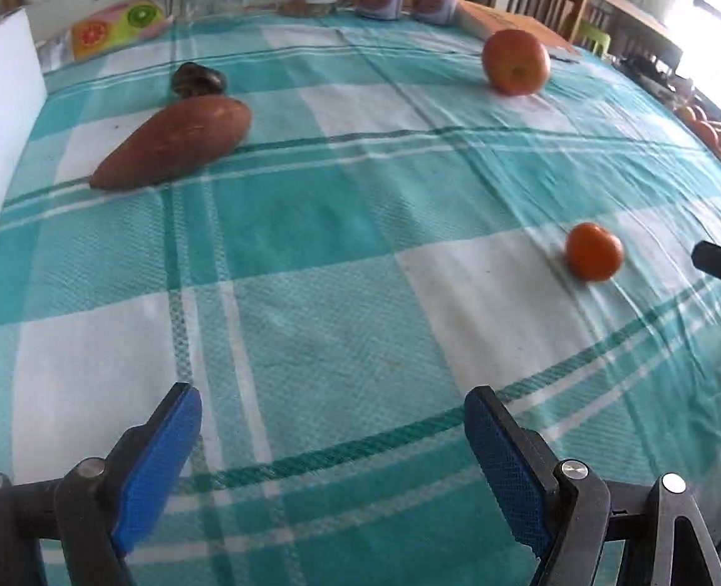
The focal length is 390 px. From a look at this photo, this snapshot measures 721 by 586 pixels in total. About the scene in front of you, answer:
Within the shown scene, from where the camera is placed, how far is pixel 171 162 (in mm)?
169

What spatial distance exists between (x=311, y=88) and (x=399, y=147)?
97 millimetres

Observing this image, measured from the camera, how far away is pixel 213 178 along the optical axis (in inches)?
7.45

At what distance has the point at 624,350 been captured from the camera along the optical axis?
161 mm

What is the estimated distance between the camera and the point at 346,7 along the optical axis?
42.6 centimetres

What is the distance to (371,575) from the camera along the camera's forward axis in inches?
3.85

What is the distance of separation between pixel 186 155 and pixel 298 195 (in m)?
0.061

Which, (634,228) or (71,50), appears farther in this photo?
(71,50)

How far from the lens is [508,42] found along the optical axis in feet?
0.907

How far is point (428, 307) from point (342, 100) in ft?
0.583

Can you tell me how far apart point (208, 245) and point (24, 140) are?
0.684 feet

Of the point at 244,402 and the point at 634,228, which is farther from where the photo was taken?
the point at 634,228

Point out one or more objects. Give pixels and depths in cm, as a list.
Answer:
- round tangerine [594,252]: 17.1 cm
- loose tablecloth [334,259]: 16.8 cm

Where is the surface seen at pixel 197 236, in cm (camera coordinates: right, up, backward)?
(-7.4, 2.6, -16.4)

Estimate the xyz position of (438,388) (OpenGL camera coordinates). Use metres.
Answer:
(0.029, -0.035, -0.140)

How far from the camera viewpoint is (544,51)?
0.911 ft

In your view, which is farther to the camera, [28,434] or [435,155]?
[435,155]

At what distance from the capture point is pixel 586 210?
0.226 metres
